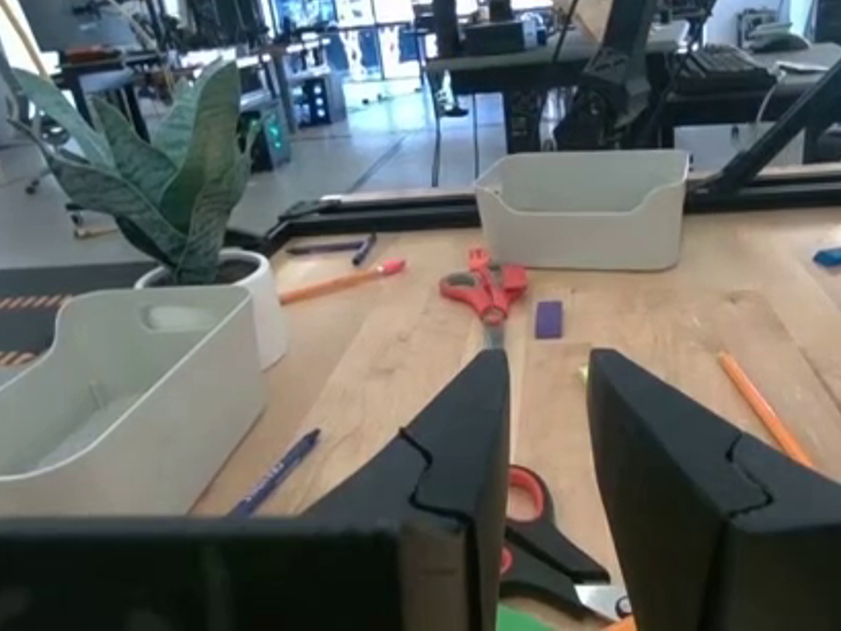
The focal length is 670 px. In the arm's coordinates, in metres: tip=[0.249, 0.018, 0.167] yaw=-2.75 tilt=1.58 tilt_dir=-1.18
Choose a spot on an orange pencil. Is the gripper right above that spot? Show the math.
Orange pencil: at (737, 375)
Spot straight below the gripper: below the image
Offset right in the image ≈ 0.130 m
Offset up in the image ≈ 0.276 m
Image right, in the arm's axes = (cos(yaw), sin(yaw)) = (cos(-2.75), sin(-2.75)) = (-0.924, -0.382)
Image up, in the arm's axes = (-sin(yaw), cos(yaw)) = (0.382, -0.924)
Move = offset right · image right + offset up · image up = 0.130 · (-0.924, -0.382) + 0.276 · (0.382, -0.924) = (-0.015, -0.305) m
New position = tip + move = (0.249, 0.018) + (-0.015, -0.305) = (0.234, -0.287) m
Distance to move = √((-0.015)² + (-0.305)²) = 0.305 m
Lined up (within 0.02 m)? 0.305 ≥ 0.02, so no
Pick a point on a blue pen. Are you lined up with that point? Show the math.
Blue pen: at (293, 457)
Spot straight below the gripper: below the image
Offset right in the image ≈ -0.143 m
Offset up in the image ≈ 0.231 m
Image right, in the arm's axes = (cos(yaw), sin(yaw)) = (cos(-2.75), sin(-2.75)) = (-0.924, -0.382)
Image up, in the arm's axes = (-sin(yaw), cos(yaw)) = (0.382, -0.924)
Move = offset right · image right + offset up · image up = -0.143 · (-0.924, -0.382) + 0.231 · (0.382, -0.924) = (0.220, -0.159) m
New position = tip + move = (0.249, 0.018) + (0.220, -0.159) = (0.469, -0.141) m
Distance to move = √(0.220² + (-0.159)²) = 0.271 m
Lined up (within 0.02 m)? 0.271 ≥ 0.02, so no
